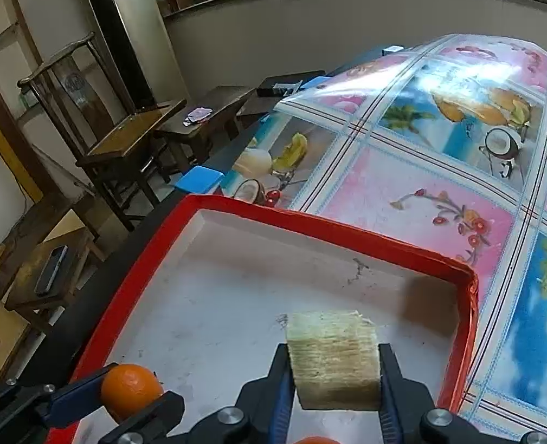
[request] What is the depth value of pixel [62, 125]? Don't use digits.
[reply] one hundred twenty-one centimetres
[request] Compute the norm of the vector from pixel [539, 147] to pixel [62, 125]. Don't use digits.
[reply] one hundred fifty-seven centimetres
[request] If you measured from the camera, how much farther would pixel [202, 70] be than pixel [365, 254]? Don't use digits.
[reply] one hundred forty-three centimetres
